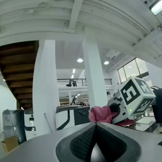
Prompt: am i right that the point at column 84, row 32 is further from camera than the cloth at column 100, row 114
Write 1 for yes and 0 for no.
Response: 1

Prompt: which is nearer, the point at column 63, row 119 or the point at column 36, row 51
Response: the point at column 63, row 119

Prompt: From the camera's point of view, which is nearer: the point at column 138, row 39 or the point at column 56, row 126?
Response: the point at column 56, row 126

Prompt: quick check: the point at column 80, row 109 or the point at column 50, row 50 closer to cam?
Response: the point at column 80, row 109

